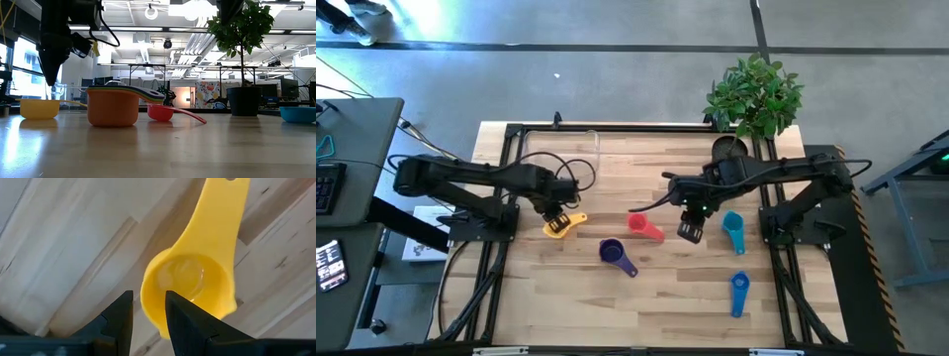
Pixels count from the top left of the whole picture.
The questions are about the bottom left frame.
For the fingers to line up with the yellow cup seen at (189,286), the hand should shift 4 centimetres right.
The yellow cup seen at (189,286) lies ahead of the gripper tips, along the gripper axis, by 6 centimetres.
